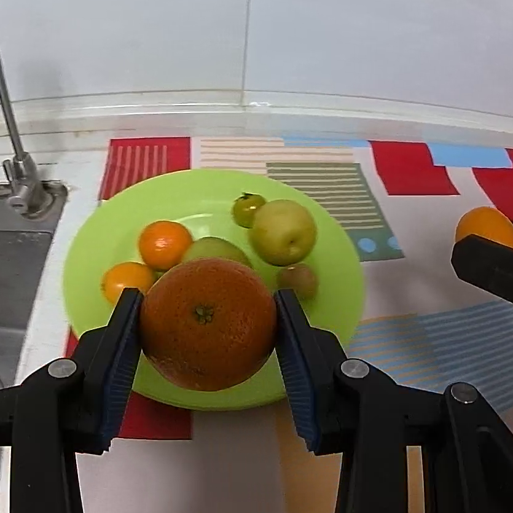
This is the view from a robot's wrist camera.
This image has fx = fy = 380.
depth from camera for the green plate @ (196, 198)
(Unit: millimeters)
Maybe 334 mm.

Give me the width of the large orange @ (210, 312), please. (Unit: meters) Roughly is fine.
I'd put it at 0.04 m.

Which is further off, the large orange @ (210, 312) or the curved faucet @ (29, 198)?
It's the curved faucet.

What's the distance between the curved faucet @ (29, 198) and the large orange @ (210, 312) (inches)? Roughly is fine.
11 in or so.

